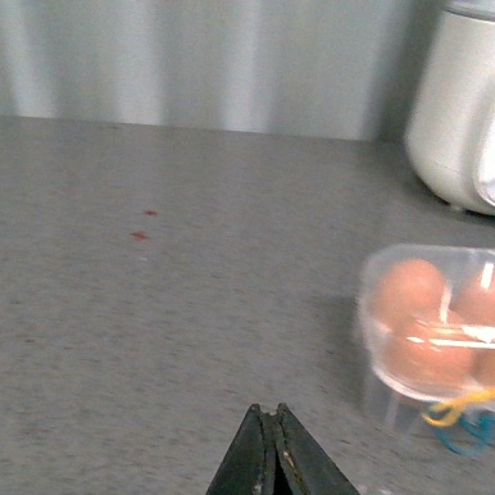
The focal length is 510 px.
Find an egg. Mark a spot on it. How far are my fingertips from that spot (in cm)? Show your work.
Where the fingertips would meet: pixel (259, 423), depth ≈ 10.2 cm
Egg: pixel (411, 289), depth ≈ 27.9 cm
Forward = object depth - fingertip depth = 27.9 - 10.2 = 17.7 cm
Right of the fingertips ≈ 9.8 cm
Down from the fingertips ≈ -3.6 cm
Distance = √(forward² + right² + down²) = √(17.7² + 9.8² + (-3.6)²) = 20.5 cm
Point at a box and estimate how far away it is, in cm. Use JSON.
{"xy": [469, 330], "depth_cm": 24.0}
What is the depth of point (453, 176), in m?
0.486
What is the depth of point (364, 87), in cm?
67.7
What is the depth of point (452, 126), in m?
0.475
